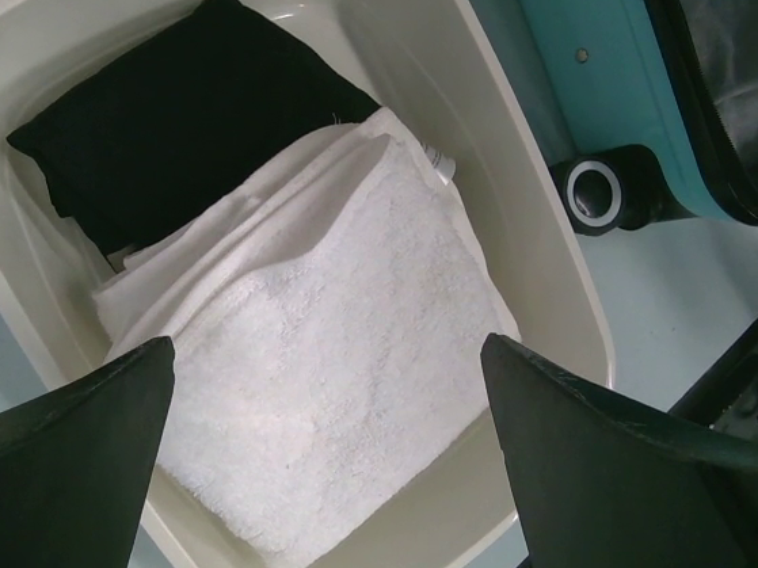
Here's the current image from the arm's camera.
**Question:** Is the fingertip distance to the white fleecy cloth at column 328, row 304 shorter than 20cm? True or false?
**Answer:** true

